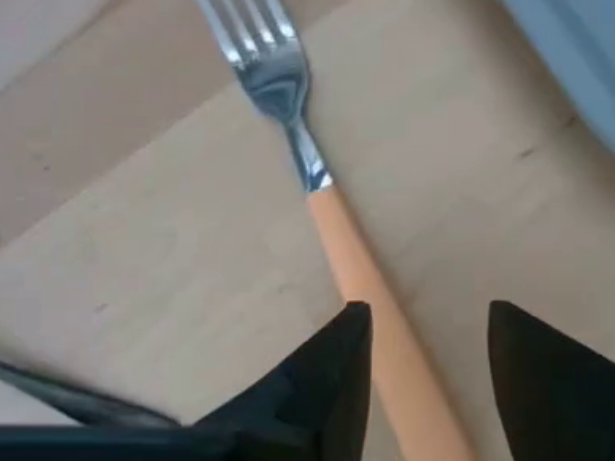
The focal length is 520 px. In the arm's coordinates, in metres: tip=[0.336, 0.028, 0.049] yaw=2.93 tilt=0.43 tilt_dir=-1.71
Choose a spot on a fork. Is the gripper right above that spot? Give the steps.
Fork: at (253, 29)
Where the gripper would land: (413, 310)
Gap right in the picture ~ -0.055 m
Gap up in the picture ~ 0.098 m
Picture right, in the arm's axes = (cos(yaw), sin(yaw)) = (cos(2.93), sin(2.93)) = (-0.978, 0.210)
Picture up, in the arm's axes = (-sin(yaw), cos(yaw)) = (-0.210, -0.978)
Move = gap right * picture right + gap up * picture up = -0.055 * (-0.978, 0.210) + 0.098 * (-0.210, -0.978) = (0.033, -0.107) m
New position = tip + move = (0.336, 0.028) + (0.033, -0.107) = (0.369, -0.079) m
Length of the move = sqrt(0.033**2 + (-0.107)**2) = 0.112 m
Lined up (within 0.02 m)? 0.112 >= 0.02, so no
